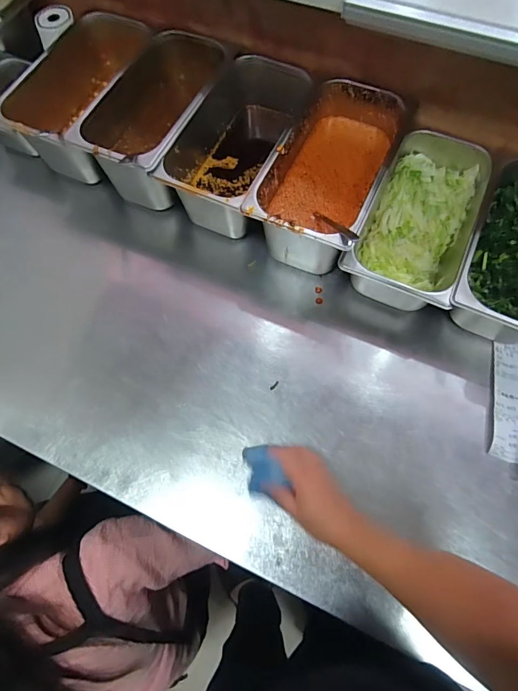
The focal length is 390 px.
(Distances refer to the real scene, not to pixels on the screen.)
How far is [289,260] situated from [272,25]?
1.217 ft

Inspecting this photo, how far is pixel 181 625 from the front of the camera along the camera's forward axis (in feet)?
2.613

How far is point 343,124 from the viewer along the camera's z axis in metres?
0.695

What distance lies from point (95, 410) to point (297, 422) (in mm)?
319

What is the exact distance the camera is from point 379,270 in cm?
66.7

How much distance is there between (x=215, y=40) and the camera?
2.243ft

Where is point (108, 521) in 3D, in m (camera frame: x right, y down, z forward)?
(-0.265, 0.311, 0.689)

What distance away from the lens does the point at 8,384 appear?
0.654 m

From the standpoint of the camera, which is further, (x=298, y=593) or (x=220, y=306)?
(x=220, y=306)

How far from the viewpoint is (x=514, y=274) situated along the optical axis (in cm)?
64.9

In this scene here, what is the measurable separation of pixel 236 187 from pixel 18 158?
1.662 feet

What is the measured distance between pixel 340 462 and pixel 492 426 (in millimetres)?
231

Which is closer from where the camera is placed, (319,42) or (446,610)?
(446,610)

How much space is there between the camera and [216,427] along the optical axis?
0.603 m

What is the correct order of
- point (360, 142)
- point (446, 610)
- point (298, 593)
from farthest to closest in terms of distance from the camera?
point (360, 142), point (298, 593), point (446, 610)

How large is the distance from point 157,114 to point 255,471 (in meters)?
0.672

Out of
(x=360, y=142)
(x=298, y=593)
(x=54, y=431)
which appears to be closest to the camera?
(x=298, y=593)

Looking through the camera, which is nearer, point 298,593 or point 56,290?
point 298,593

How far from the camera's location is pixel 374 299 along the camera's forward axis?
2.138 feet

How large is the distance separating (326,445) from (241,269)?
14.13 inches

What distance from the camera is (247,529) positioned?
0.553m

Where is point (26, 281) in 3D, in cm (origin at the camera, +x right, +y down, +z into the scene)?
(-45.2, -12.4, 76.0)

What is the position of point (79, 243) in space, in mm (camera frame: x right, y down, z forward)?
(-377, -213, 818)
